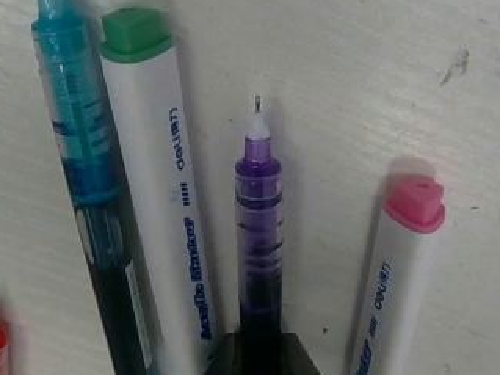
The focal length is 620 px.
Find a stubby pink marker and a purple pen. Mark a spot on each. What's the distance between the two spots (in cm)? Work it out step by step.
Stubby pink marker: at (411, 217), depth ~ 12.5 cm
Purple pen: at (259, 170), depth ~ 11.9 cm
Difference across the image ~ 3.2 cm
Depth difference = 12.5 - 11.9 = 0.6 cm
Total distance = sqrt(difference across the image**2 + depth difference**2) = sqrt(3.2**2 + 0.6**2) = 3.3 cm
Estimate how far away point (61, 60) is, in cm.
10.7
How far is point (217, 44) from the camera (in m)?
0.113
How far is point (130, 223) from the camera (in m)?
0.131
